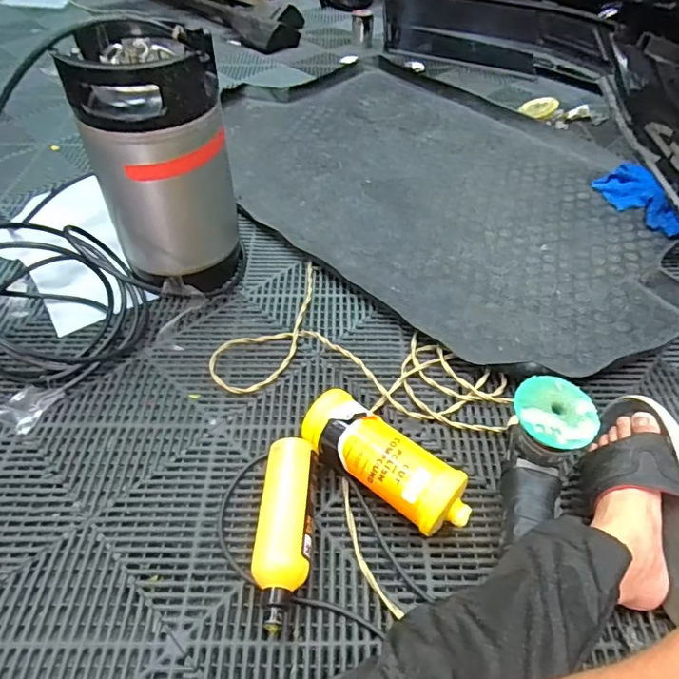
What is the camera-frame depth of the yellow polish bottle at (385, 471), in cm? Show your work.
Edges: (307, 410), (468, 520)
Real span across the line of sight ≈ 24.3 cm
Span in the image = √((468 - 307)² + (520 - 410)²) = 195 px
Focal length ≈ 530 px
Depth = focal length × real span / span in the image = 530 × 24.3 / 195 = 66.0 cm
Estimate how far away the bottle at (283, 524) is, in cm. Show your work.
Edges: (291, 437), (274, 634)
Real span across the line of sight ≈ 23.3 cm
Span in the image = √((291 - 274)² + (634 - 437)²) = 198 px
Depth = focal length × real span / span in the image = 530 × 23.3 / 198 = 62.4 cm
